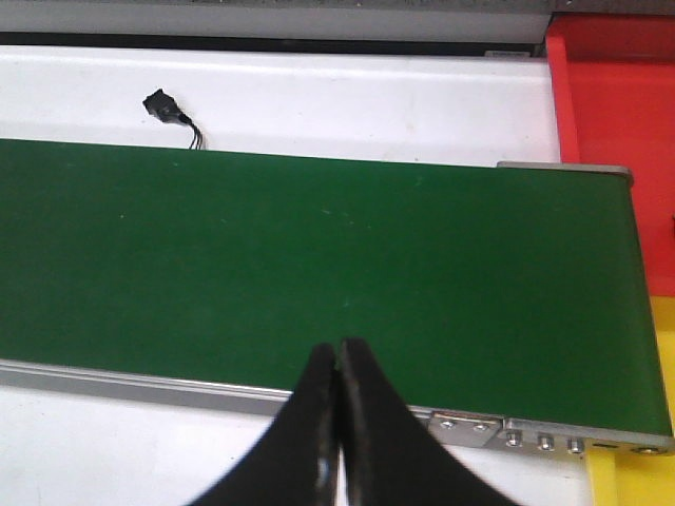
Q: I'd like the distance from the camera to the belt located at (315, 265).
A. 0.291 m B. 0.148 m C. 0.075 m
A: A. 0.291 m
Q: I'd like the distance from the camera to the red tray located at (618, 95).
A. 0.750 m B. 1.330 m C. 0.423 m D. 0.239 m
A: C. 0.423 m
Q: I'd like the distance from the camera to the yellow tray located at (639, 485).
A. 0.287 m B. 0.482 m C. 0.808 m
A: A. 0.287 m
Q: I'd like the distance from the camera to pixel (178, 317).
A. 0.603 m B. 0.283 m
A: B. 0.283 m
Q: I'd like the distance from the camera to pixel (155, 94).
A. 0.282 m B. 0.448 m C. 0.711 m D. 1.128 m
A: B. 0.448 m
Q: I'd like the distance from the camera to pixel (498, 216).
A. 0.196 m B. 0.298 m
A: B. 0.298 m
